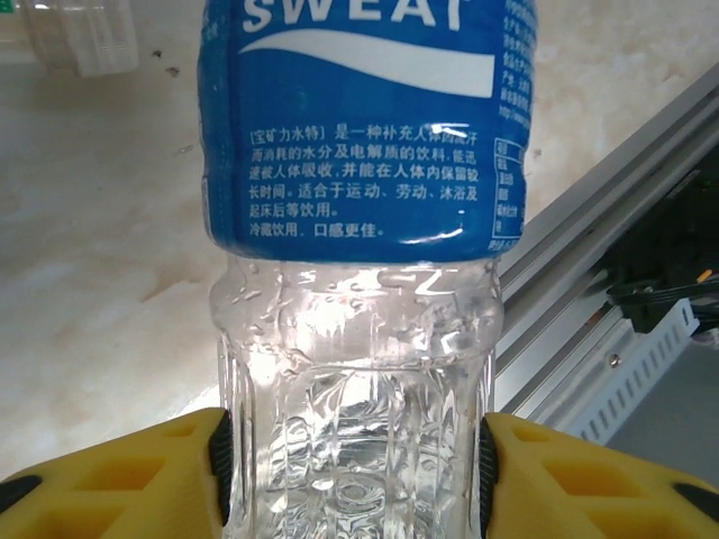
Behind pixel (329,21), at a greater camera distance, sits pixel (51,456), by 10.7 centimeters.
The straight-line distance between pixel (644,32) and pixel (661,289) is 17.6 centimeters.
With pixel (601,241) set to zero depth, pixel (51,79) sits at -14.0 centimeters.
